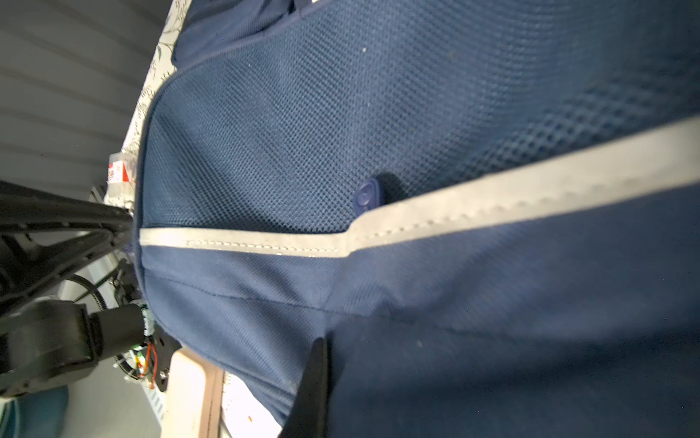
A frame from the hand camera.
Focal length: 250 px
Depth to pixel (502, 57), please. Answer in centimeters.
6.2 cm
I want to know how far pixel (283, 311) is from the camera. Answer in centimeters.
10.7 cm
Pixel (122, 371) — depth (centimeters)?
40.6 cm
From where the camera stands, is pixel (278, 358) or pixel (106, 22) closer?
Pixel (278, 358)
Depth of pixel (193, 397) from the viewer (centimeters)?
29.0 cm
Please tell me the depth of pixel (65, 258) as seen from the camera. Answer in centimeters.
14.8 cm
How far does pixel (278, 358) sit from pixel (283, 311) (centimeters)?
1.8 cm
